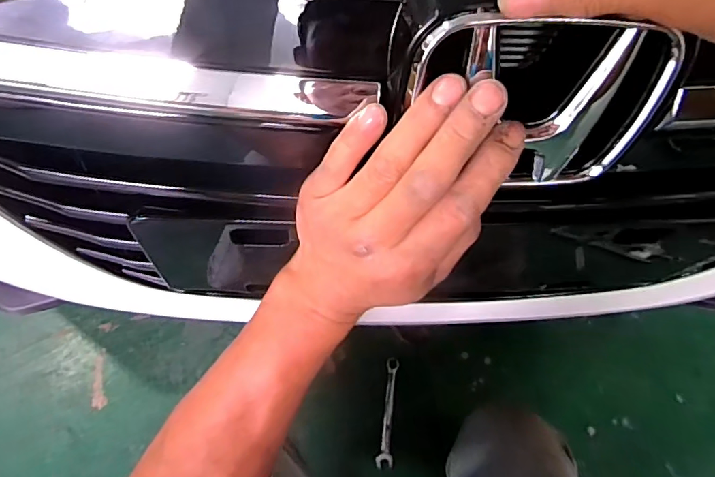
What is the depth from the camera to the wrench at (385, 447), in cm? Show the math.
Edge pixels: (390, 357), (383, 470)
Actual span across the view ≈ 20.1 cm
Span in pixels = √((390 − 383)² + (470 − 357)²) = 113 px
Focal length ≈ 490 px
Depth = focal length × actual span / span in pixels = 490 × 20.1 / 113 = 87.2 cm
